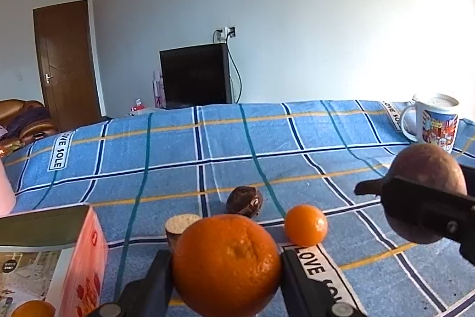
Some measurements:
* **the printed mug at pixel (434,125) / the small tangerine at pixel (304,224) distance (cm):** 35.1
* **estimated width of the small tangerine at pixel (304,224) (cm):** 3.8
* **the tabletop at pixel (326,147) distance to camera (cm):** 42.3
